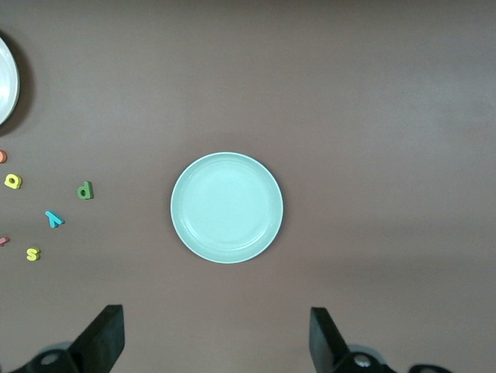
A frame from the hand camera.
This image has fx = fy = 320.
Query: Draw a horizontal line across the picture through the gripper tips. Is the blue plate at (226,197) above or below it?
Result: The blue plate at (226,197) appears above the gripper tips in the picture.
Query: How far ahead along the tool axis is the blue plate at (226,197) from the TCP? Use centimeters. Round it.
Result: 41 centimeters from the fingertips.
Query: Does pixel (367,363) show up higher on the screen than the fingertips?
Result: No.
